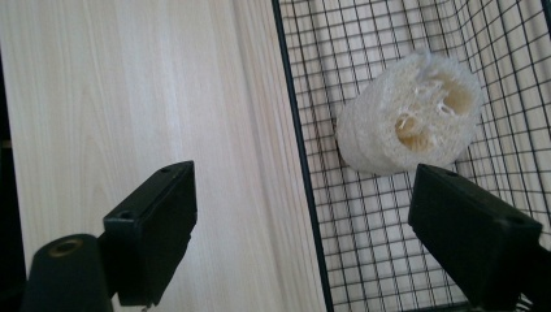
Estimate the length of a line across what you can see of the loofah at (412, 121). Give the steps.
Real span: about 6.0 cm
Edge pixels: (373, 80), (450, 161)
Span in the image = sqrt((450 - 373)^2 + (161 - 80)^2) = 112 px
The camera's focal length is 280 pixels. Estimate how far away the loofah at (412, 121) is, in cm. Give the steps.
Distance from the camera = focal length * real span / span in the image = 280 * 6.0 / 112 = 15.0 cm
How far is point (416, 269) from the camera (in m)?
0.221
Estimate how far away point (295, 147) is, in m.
0.232
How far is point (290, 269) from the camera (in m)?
0.225
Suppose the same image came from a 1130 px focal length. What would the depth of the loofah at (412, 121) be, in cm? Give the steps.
Distance from the camera = focal length * real span / span in the image = 1130 * 6.0 / 112 = 60.5 cm
